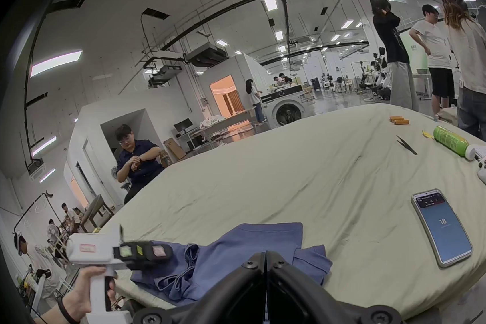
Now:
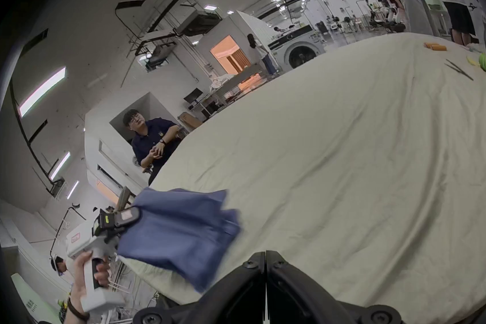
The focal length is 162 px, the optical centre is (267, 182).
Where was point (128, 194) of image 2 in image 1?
[101, 204]
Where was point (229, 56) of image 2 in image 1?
[225, 94]
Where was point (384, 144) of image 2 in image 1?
[313, 210]
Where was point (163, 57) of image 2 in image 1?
[166, 78]
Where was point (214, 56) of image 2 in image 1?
[212, 92]
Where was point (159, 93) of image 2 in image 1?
[153, 113]
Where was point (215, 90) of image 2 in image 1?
[205, 128]
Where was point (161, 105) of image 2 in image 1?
[151, 125]
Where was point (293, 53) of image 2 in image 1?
[281, 108]
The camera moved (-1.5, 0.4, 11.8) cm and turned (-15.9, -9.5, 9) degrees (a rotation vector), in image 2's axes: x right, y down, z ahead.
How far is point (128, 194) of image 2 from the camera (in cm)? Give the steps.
Same point in image 1: (101, 204)
Lens distortion: too large to triangulate
Depth ≈ 175.4 cm
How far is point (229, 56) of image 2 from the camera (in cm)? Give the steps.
Same point in image 1: (225, 94)
Lens distortion: too large to triangulate
Depth ≈ 544.0 cm
